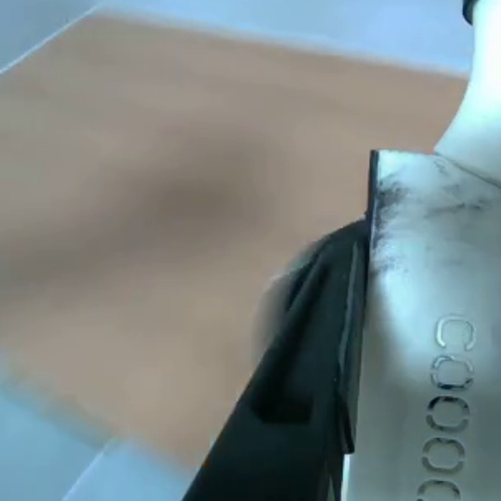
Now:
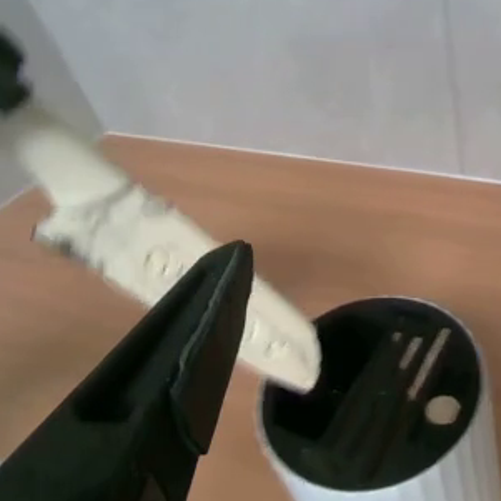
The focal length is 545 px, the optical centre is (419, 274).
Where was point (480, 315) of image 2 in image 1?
out of view
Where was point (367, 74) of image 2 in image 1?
out of view
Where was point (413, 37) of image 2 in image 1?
out of view
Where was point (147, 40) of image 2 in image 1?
out of view
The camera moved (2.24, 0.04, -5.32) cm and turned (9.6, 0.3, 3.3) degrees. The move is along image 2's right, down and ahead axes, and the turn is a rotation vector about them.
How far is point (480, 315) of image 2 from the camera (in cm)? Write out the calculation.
Same point in image 1: out of view, so can't triangulate
Estimated depth ≈ 65.3 cm
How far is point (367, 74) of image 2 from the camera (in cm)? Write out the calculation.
Same point in image 1: out of view, so can't triangulate
Estimated depth ≈ 74.9 cm
